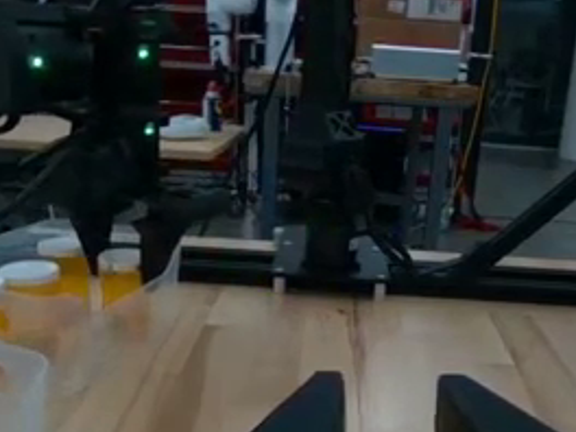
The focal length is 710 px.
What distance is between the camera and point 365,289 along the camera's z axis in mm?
766

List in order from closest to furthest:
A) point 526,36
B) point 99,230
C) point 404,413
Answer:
1. point 404,413
2. point 99,230
3. point 526,36

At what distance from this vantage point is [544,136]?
5.300 m

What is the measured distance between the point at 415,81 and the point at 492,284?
168.4cm

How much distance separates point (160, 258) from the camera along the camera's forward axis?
0.589m

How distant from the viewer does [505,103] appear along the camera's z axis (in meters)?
5.291

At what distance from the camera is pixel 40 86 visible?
19.73 inches

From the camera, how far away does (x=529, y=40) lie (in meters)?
5.198

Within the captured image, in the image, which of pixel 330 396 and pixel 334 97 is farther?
pixel 334 97

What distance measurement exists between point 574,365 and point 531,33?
16.589 ft

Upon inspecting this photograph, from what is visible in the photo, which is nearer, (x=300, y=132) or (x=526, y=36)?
(x=300, y=132)

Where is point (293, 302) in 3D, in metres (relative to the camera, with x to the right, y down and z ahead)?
(0.007, 0.090, 0.730)

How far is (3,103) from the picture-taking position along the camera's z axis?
0.490 metres

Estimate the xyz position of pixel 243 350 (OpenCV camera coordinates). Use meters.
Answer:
(-0.037, 0.115, 0.601)

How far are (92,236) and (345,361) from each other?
0.229 metres

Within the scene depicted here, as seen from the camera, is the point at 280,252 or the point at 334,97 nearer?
the point at 334,97

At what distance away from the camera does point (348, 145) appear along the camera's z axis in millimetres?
730

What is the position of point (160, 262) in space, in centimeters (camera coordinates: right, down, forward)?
(-10.4, 4.0, 59.0)

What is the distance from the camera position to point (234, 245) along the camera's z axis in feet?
2.795

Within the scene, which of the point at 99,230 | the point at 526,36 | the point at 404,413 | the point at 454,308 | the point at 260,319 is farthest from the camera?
the point at 526,36

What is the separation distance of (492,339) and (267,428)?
24.14 inches

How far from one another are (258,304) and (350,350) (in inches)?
5.41

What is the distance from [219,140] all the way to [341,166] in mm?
1746
